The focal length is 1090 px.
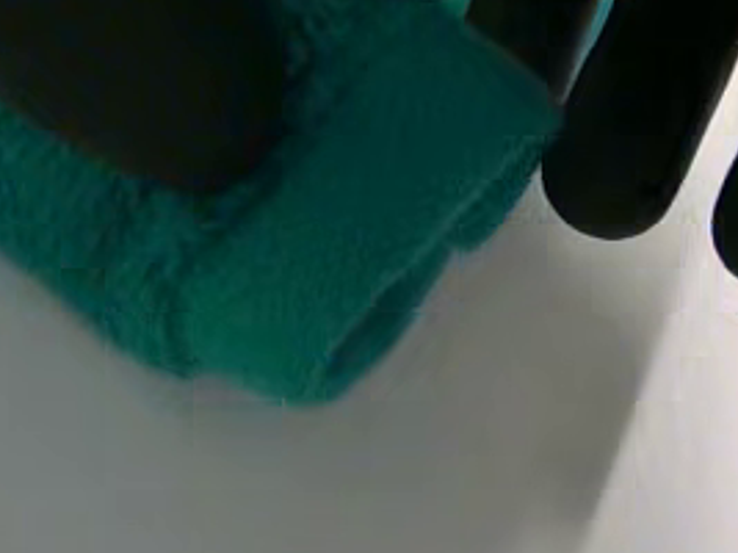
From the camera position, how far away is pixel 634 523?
17.7cm

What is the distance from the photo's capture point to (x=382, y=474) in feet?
0.516

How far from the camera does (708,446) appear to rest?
0.636 feet

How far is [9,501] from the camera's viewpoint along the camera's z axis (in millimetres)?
130

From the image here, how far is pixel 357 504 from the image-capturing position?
153mm

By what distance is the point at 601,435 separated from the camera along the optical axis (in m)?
0.182

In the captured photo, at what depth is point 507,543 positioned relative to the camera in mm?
163

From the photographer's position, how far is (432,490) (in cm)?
16.0
